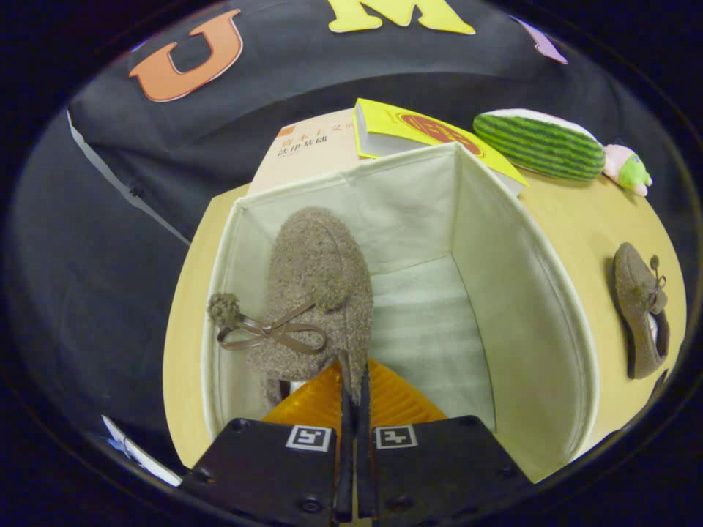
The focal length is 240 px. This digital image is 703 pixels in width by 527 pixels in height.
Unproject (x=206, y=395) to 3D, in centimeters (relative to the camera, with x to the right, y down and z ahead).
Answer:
(-7.9, 8.2, 8.9)

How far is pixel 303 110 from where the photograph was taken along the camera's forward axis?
0.419 meters

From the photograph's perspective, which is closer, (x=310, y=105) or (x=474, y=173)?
(x=474, y=173)

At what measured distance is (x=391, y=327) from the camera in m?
0.240

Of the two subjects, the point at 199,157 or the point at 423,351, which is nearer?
the point at 423,351

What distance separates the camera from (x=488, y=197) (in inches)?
5.27

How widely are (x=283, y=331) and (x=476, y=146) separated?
1.256 feet

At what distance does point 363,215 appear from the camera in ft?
0.649

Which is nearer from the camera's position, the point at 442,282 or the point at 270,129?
the point at 442,282

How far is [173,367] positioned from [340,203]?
414 mm

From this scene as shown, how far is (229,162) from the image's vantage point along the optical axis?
1.684 ft

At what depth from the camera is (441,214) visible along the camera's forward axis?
204 mm

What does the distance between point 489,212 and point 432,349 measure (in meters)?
0.159

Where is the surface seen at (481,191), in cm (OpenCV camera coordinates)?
(9.1, -5.8, 14.0)

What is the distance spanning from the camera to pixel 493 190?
125mm

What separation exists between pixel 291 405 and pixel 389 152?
265mm

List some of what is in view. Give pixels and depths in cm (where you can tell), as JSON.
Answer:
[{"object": "black cloth wall", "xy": [287, 95], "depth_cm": 37.8}, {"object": "pale yellowish wooden tabletop", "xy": [580, 219]}, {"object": "striped green plush toy", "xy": [540, 143]}]

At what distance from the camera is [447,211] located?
20.1cm
